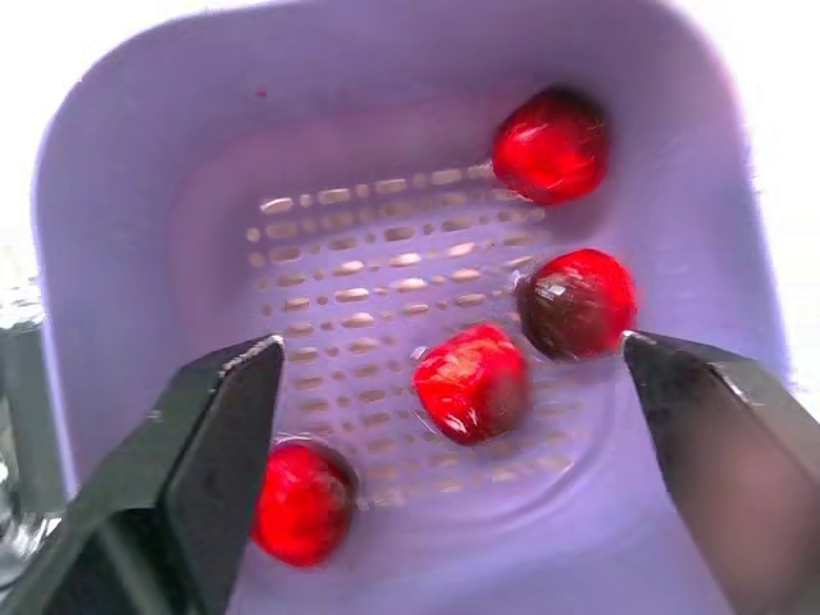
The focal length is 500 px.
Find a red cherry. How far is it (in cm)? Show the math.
Pixel: (551, 146)
Edge pixels: (526, 197), (581, 96)
Span in pixels = √((581 - 526)² + (197 - 96)²) = 115 px
Physical span ≈ 2.9 cm
Depth = focal length · physical span / span in pixels = 500 · 2.9 / 115 = 12.6 cm
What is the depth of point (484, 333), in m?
0.14
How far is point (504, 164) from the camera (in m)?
0.14
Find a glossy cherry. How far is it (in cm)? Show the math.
Pixel: (577, 301)
Edge pixels: (520, 318), (633, 292)
Span in pixels = √((633 - 520)² + (318 - 292)²) = 116 px
Physical span ≈ 3.2 cm
Depth = focal length · physical span / span in pixels = 500 · 3.2 / 116 = 13.8 cm
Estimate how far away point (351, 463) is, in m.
0.15
